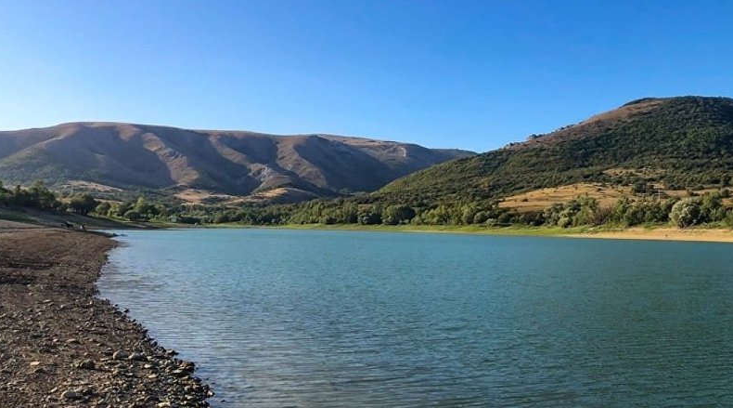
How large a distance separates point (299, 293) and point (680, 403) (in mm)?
21052

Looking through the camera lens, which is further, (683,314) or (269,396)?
(683,314)

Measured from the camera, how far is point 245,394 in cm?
1404

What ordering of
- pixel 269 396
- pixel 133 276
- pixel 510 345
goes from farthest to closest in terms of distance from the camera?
pixel 133 276 > pixel 510 345 > pixel 269 396

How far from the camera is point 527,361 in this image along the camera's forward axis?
18.1 m

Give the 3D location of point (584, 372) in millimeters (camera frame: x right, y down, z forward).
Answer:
(5765, 4453, 17145)

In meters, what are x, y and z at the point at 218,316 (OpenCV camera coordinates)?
(-5.58, 4.24, 24.44)

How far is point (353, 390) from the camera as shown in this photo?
14.7 metres

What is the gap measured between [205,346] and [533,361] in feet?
31.1

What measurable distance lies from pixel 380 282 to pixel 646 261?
33641mm

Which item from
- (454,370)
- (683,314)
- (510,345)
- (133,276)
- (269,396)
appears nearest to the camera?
(269,396)

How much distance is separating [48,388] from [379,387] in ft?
22.8

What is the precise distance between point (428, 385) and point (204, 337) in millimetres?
8225

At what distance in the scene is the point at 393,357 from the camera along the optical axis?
59.8ft

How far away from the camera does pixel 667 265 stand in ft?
184

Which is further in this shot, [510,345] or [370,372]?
[510,345]

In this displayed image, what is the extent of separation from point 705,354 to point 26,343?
19325 millimetres

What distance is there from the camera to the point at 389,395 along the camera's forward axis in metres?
14.4

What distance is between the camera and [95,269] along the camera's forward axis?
41.3m

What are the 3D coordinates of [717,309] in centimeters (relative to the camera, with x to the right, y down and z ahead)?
(1584, 473, 2919)

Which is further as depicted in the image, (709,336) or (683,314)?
(683,314)

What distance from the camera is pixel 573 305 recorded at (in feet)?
98.7

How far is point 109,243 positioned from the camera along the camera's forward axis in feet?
245
